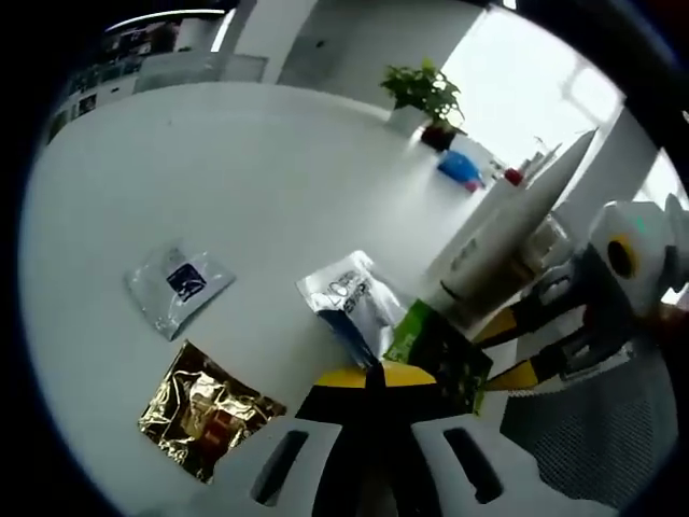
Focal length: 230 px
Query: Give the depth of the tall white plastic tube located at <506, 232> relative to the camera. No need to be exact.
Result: The depth is 12 cm.
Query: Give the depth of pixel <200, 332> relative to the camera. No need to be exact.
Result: The depth is 10 cm.
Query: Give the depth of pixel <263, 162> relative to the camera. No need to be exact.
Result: The depth is 23 cm.
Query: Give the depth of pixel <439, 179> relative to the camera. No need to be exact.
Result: The depth is 51 cm.
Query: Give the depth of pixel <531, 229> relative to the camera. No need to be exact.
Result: The depth is 11 cm.
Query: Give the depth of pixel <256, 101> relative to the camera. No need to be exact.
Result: The depth is 42 cm.
